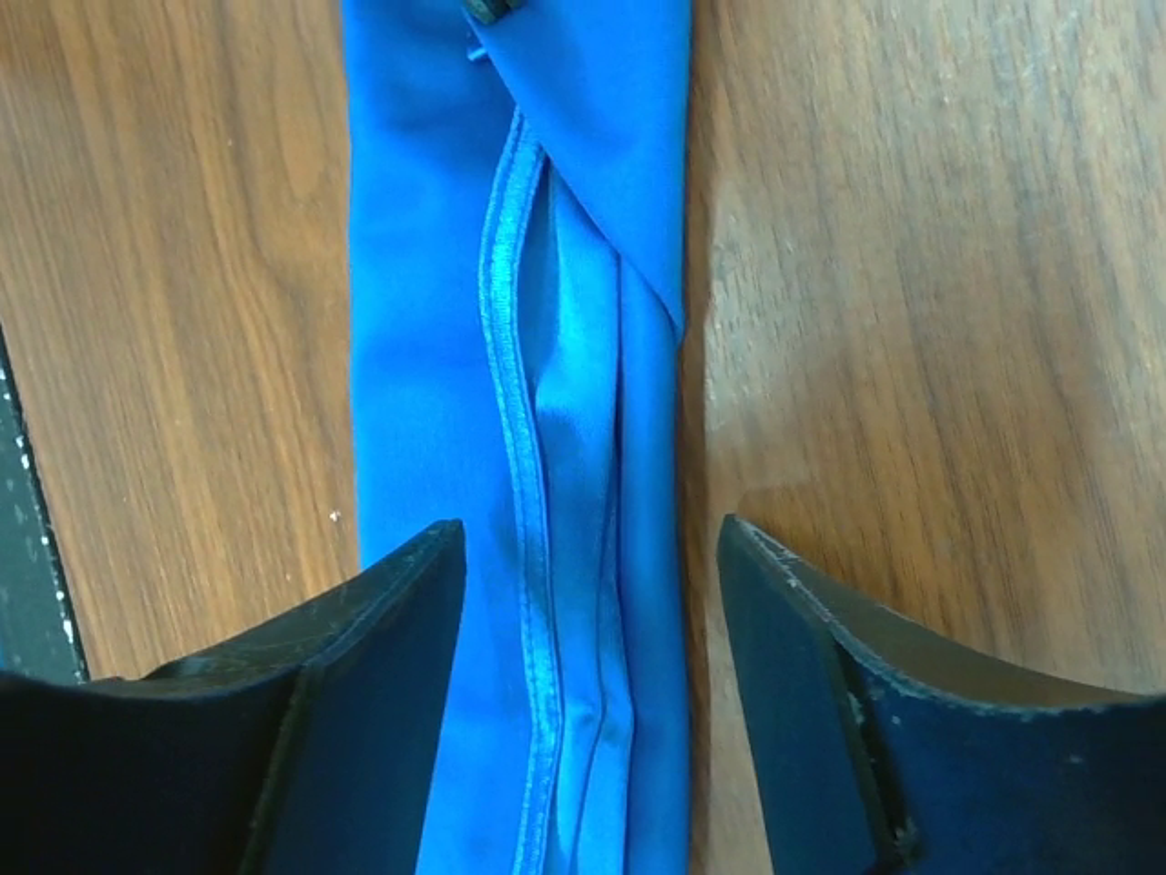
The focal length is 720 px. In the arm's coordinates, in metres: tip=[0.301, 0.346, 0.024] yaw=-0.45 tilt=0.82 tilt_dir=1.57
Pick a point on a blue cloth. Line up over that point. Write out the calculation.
Blue cloth: at (520, 172)
Spot straight below the gripper: (590, 535)
Error right in the image: about -0.015 m
Error up in the image: about 0.073 m
Image right, in the arm's axes = (cos(yaw), sin(yaw)) = (cos(-0.45), sin(-0.45)) = (0.900, -0.435)
Image up, in the arm's axes = (-sin(yaw), cos(yaw)) = (0.435, 0.900)
Move = error right * image right + error up * image up = -0.015 * (0.900, -0.435) + 0.073 * (0.435, 0.900) = (0.018, 0.072) m
New position = tip + move = (0.301, 0.346) + (0.018, 0.072) = (0.319, 0.418) m
Length of the move = sqrt(0.018^2 + 0.072^2) = 0.074 m
Lined up to begin with (within 0.02 m)? 0.074 >= 0.02, so no
